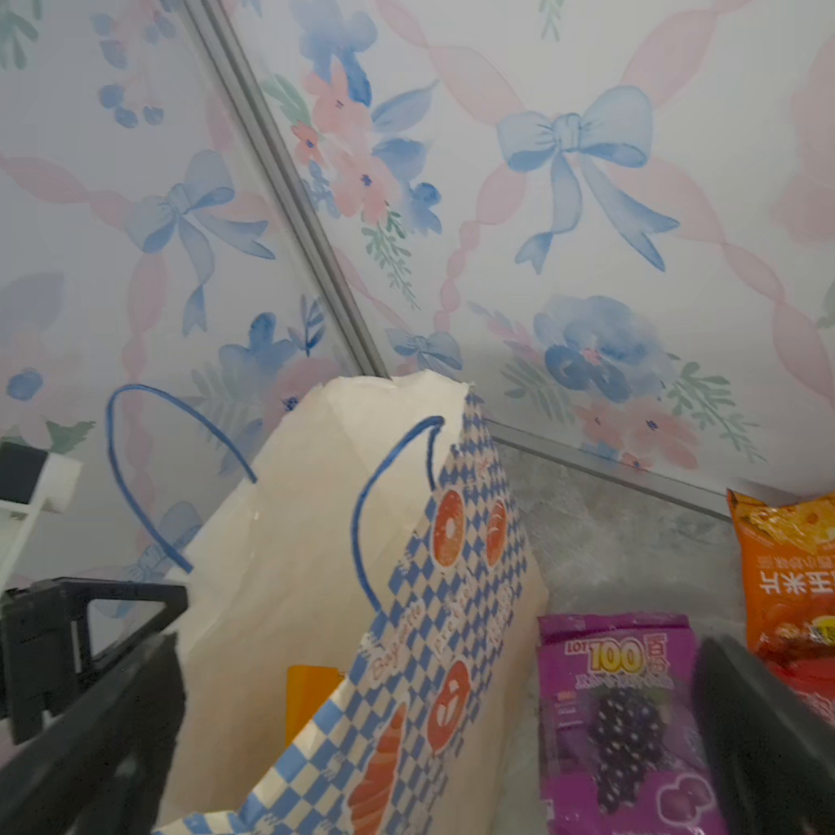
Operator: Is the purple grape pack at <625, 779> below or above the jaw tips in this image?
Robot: below
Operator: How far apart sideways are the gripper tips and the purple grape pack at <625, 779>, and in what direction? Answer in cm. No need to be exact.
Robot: right: 12 cm
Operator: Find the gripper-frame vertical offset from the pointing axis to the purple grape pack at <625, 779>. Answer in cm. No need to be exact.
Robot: down: 34 cm
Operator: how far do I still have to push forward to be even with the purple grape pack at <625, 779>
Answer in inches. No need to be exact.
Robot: 6 in
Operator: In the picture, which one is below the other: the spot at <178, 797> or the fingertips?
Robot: the spot at <178, 797>
